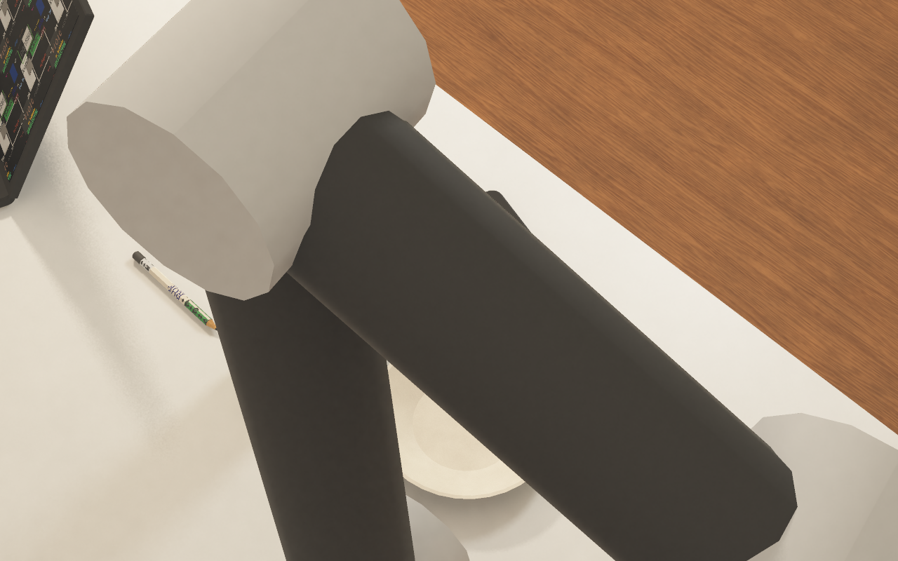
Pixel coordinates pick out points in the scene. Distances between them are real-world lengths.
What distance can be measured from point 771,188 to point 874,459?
157.2cm

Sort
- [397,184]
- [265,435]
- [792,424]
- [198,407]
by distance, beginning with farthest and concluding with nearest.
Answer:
[198,407], [265,435], [792,424], [397,184]

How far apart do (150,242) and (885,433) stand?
785mm

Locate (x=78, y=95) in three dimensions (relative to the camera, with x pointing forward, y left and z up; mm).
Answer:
(1418, 354, 177)

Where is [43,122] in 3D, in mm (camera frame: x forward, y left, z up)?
(1278, 349, 136)

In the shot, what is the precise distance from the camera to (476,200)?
24.01 inches

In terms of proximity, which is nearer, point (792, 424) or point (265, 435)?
point (792, 424)

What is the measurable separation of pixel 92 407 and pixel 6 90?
0.31 metres

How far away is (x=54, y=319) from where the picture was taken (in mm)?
1275

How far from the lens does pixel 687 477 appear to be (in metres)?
0.60

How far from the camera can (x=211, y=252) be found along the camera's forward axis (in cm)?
60.5

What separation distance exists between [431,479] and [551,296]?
1.968 feet

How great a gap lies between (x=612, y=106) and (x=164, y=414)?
3.886 ft

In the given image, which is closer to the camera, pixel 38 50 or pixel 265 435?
pixel 265 435

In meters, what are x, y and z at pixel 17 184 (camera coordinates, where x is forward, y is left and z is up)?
(1.324, 0.385, 0.086)

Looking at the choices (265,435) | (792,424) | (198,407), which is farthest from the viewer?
(198,407)

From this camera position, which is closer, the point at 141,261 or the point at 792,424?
the point at 792,424

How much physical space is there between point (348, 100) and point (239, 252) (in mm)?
75

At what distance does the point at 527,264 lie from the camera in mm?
603

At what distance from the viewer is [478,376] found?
59.9 centimetres

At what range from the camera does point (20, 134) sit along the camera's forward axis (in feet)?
4.29

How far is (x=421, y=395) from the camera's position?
4.054ft

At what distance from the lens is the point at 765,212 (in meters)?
2.13
